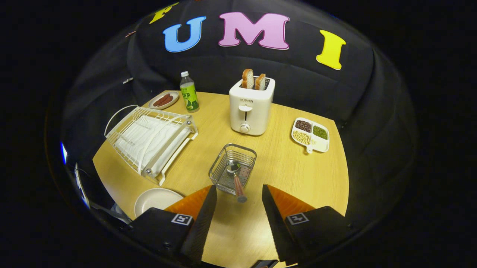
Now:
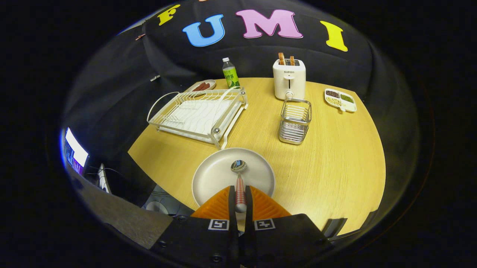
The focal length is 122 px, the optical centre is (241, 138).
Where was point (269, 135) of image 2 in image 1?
[207, 178]
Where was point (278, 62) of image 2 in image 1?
[240, 84]
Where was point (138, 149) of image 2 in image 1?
[100, 160]
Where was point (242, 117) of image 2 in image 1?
[186, 149]
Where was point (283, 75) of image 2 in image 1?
[238, 104]
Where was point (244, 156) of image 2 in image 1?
[175, 199]
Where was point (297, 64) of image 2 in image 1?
[265, 86]
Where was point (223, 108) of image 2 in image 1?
[170, 134]
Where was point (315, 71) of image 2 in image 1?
[291, 92]
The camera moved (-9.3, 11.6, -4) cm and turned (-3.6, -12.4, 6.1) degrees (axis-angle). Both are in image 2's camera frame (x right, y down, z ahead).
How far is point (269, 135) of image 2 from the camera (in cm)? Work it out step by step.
Match in image 1: (207, 178)
Lens distortion: too large to triangulate
Depth by eye ~ 34.6 cm
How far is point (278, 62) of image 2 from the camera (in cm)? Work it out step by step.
Match in image 1: (240, 84)
Lens distortion: too large to triangulate
Depth by eye ~ 39.5 cm
